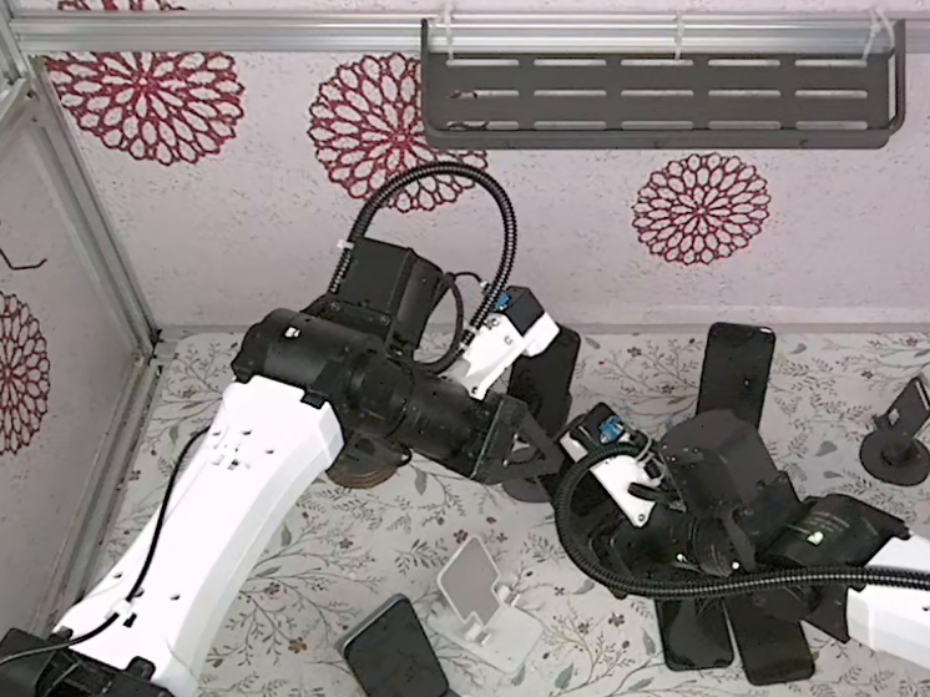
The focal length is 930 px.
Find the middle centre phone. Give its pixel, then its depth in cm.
(763, 606), 60.0 cm
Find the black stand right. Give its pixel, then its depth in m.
(895, 453), 1.075 m
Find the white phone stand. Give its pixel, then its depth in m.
(496, 621), 0.945 m
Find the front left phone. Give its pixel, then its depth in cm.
(393, 660), 102.3 cm
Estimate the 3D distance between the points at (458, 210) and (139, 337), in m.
0.477
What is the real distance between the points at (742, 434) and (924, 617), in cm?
15.5
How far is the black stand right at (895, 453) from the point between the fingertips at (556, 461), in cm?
51.1
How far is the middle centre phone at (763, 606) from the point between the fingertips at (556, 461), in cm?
22.0
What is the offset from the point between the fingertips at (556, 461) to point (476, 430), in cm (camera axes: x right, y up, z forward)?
-5.9, 2.6, -8.1
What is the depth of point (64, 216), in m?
1.091
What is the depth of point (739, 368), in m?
0.999
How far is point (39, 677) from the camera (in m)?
0.438
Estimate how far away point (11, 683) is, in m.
0.442
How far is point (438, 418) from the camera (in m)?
0.657
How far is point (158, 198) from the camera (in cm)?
112.2
